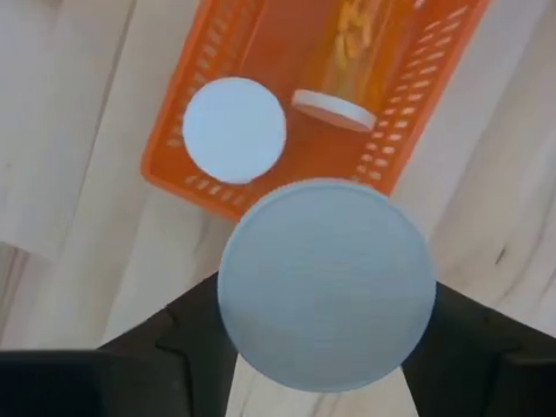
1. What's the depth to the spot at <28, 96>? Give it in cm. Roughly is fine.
23 centimeters
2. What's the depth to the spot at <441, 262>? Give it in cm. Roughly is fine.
24 centimeters
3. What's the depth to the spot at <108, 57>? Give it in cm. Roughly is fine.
23 centimeters
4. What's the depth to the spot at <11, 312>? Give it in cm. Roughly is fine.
26 centimeters
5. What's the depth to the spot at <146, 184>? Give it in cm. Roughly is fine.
24 centimeters
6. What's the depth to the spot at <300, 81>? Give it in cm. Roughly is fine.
22 centimeters
